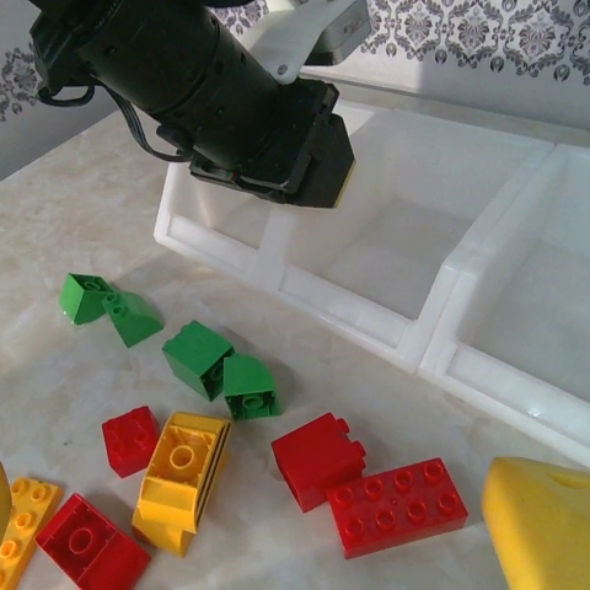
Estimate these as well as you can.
If the robot exchanged the positions of the red cube-like brick near 318,457 and the small chunky plastic bricks near 181,465, would the red cube-like brick near 318,457 appear on the left or right of the small chunky plastic bricks near 181,465? Left
If you numbered the small chunky plastic bricks near 181,465 and the red cube-like brick near 318,457 from left to right, which would get number 1: the small chunky plastic bricks near 181,465 or the red cube-like brick near 318,457? The small chunky plastic bricks
